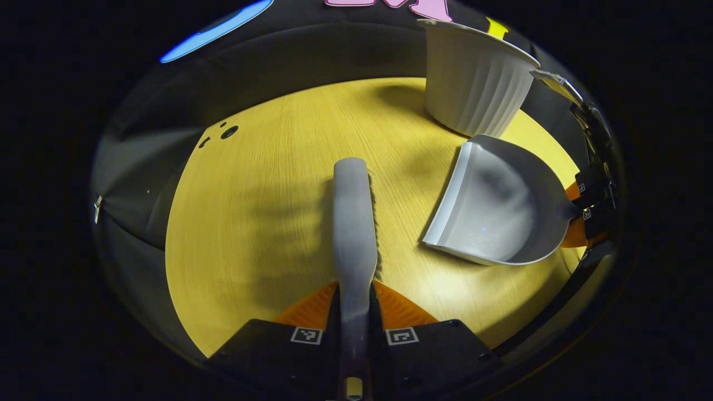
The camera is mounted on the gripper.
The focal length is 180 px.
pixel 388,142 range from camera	0.197 m
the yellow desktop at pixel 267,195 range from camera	0.175 m
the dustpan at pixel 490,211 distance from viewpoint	0.157 m
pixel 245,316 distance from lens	0.119 m
